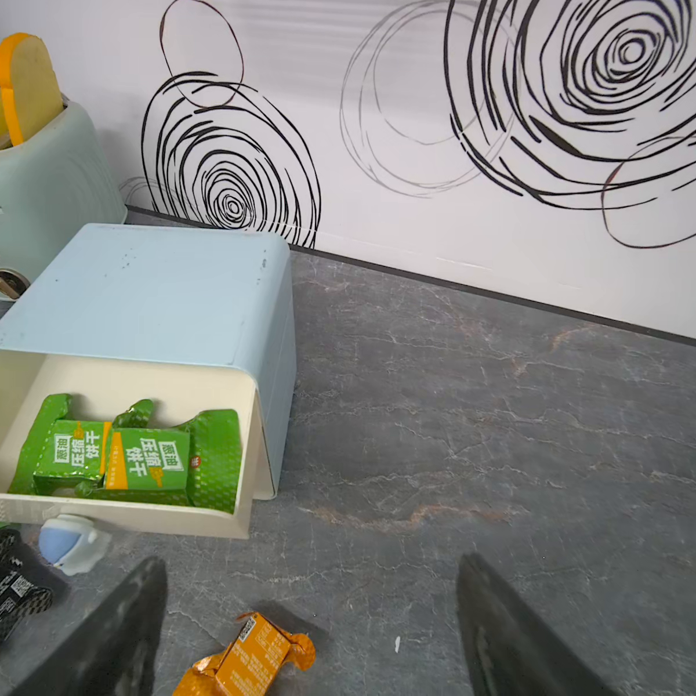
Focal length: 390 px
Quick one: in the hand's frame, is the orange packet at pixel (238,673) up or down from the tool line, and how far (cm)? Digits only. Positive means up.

-19.4

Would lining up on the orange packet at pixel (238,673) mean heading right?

No

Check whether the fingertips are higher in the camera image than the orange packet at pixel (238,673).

Yes

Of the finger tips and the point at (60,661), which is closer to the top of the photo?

The finger tips

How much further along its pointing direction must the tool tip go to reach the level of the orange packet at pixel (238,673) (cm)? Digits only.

7.1

